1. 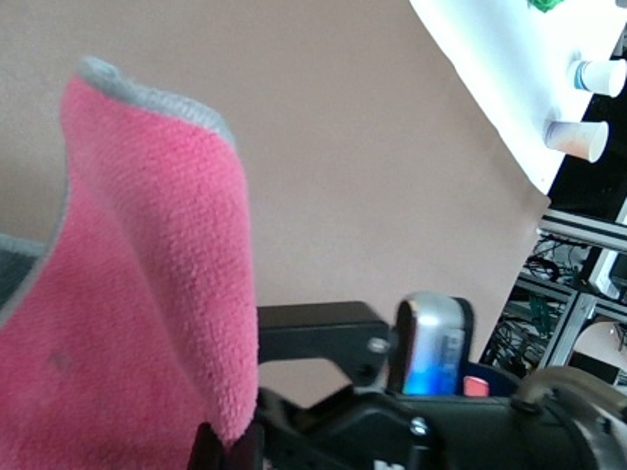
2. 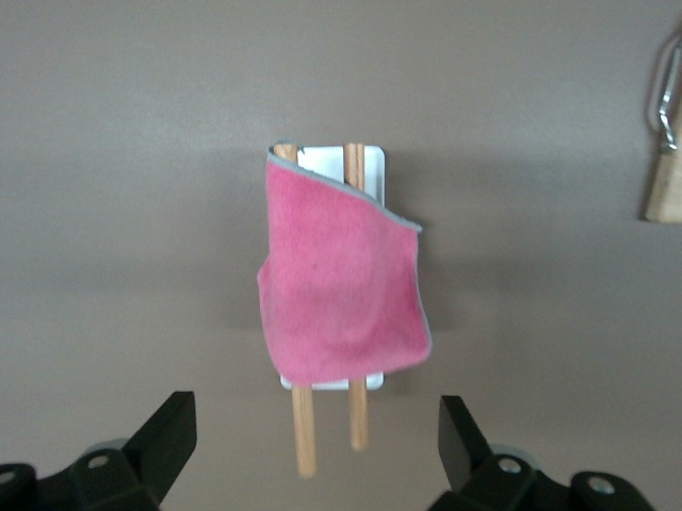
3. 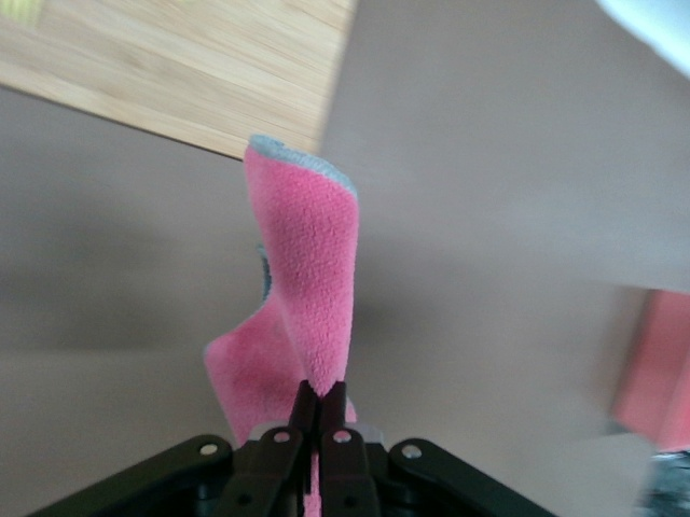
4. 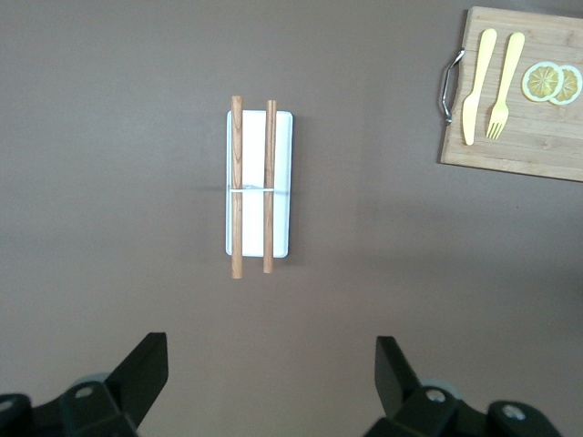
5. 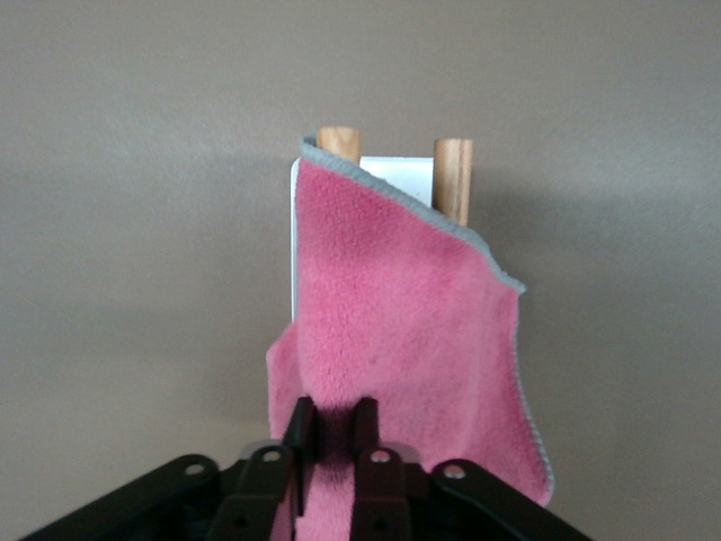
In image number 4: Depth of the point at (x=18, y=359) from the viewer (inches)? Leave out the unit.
25.2
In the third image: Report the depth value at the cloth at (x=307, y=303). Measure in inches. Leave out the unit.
5.8
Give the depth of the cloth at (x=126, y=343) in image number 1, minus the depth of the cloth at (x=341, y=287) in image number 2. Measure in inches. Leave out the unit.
-4.6
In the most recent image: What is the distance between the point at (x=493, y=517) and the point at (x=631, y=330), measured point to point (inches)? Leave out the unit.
9.5
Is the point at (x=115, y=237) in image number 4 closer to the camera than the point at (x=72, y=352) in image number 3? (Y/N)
N.
